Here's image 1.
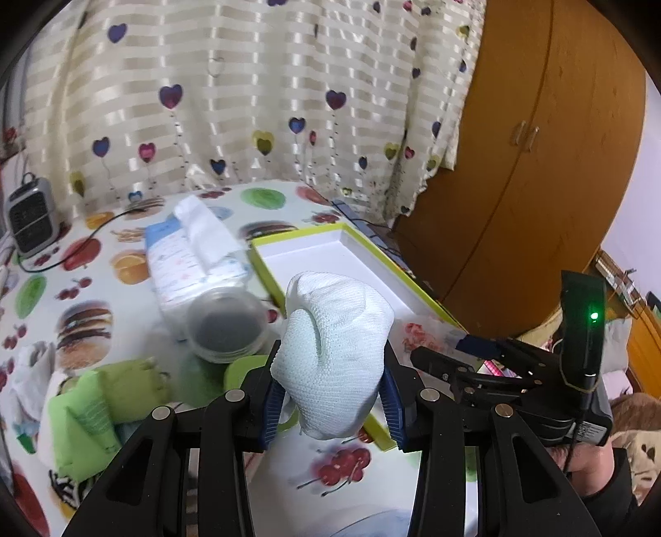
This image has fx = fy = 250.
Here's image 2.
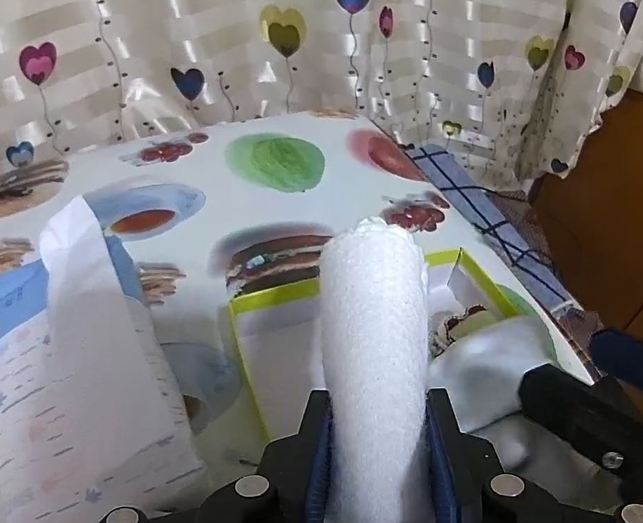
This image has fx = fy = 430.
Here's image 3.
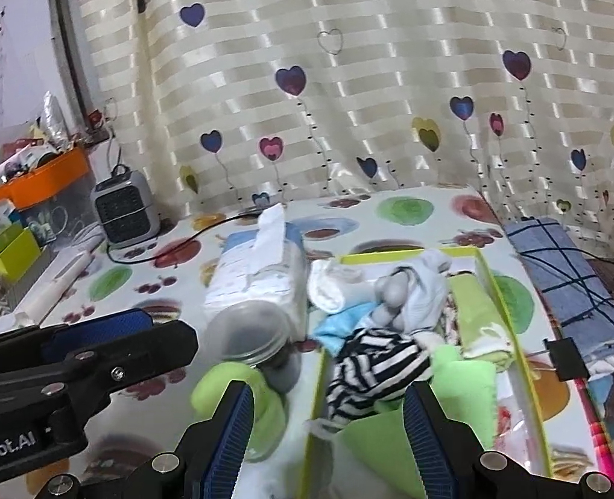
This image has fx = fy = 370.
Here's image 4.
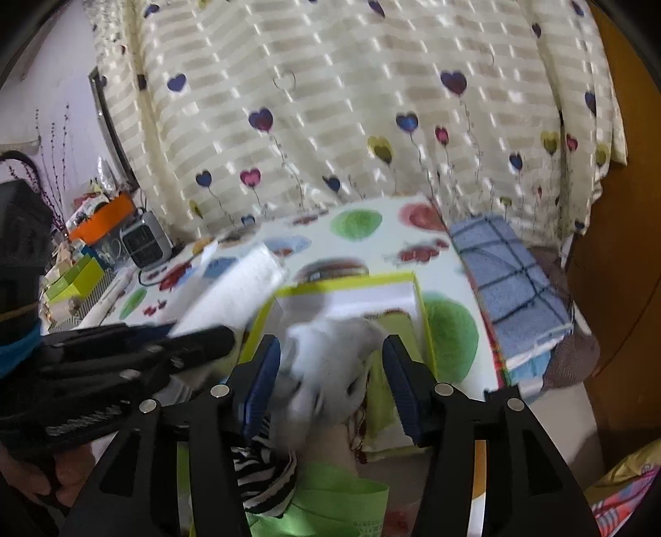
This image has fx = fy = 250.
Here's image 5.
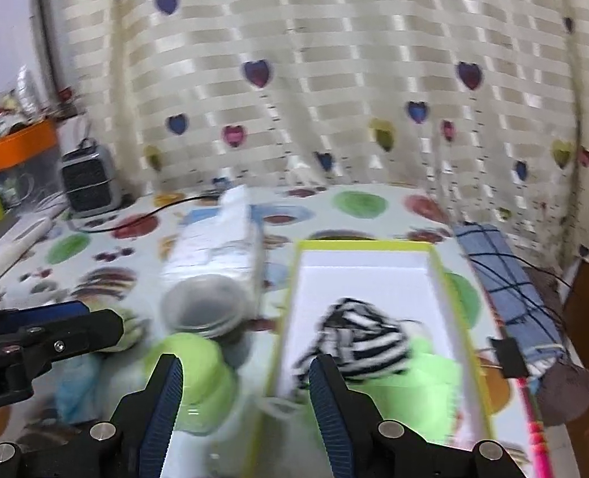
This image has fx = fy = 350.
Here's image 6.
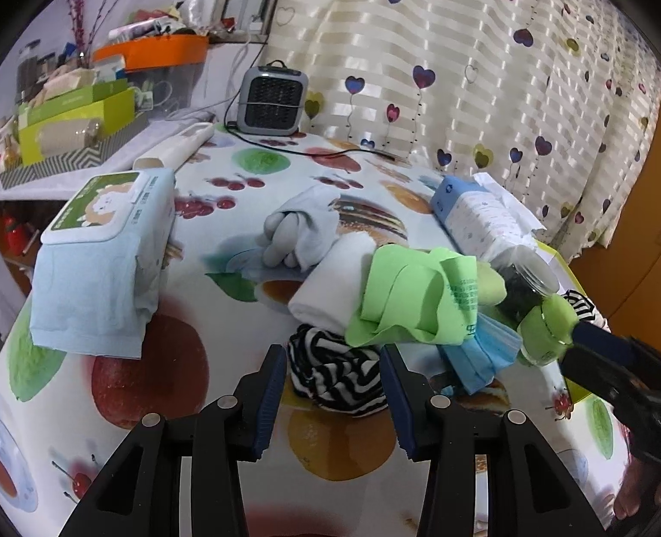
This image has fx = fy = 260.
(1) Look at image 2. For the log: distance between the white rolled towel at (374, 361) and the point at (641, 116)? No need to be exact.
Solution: Somewhere around 89 centimeters.
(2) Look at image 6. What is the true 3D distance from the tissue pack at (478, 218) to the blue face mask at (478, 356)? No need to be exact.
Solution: The distance is about 17 centimeters.
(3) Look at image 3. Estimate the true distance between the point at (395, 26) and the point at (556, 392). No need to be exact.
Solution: My estimate is 64 centimeters.
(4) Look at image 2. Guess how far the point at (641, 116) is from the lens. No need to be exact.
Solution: Its depth is about 66 centimeters.
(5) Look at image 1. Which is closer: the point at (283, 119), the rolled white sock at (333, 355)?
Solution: Looks like the rolled white sock at (333, 355).
